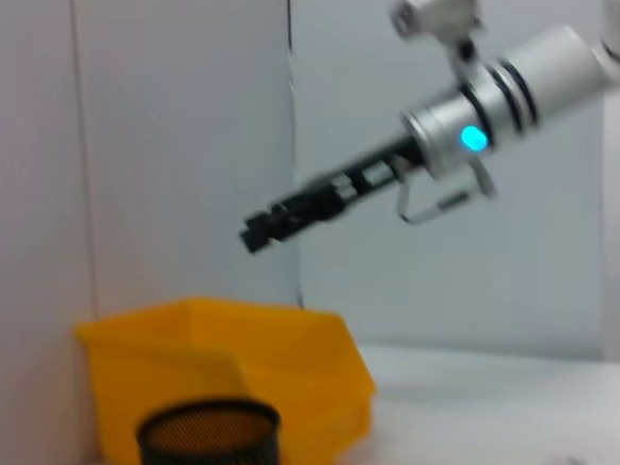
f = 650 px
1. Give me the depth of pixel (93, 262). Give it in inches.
22.7
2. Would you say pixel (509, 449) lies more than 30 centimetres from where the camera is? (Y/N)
Y.
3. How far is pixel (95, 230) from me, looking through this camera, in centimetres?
57.9
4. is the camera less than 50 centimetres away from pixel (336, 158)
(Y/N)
N.
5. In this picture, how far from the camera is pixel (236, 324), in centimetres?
62.1
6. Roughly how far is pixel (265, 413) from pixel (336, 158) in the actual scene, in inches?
22.0
